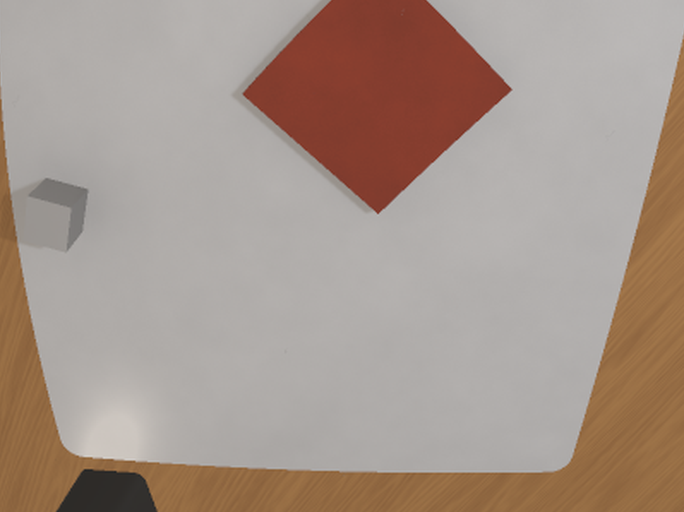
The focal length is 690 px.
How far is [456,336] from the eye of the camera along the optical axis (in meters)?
0.379

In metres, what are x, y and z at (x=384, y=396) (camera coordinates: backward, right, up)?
(-0.399, 0.024, -0.082)

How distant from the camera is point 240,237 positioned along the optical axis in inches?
13.97

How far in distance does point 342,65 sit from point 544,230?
0.135 metres

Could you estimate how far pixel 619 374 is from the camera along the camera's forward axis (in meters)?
0.391

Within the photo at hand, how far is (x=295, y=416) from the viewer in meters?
0.406

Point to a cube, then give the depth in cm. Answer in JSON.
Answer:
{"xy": [55, 214], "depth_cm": 32.3}

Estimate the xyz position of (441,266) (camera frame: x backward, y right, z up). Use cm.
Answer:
(-36.0, 5.2, -0.5)

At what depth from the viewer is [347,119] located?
32.0 cm

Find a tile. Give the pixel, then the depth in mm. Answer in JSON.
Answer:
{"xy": [378, 84], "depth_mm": 312}

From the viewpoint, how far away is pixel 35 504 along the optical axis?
1.469 ft

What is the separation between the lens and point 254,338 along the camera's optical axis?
38.2cm

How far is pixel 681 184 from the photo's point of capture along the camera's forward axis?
1.099 feet
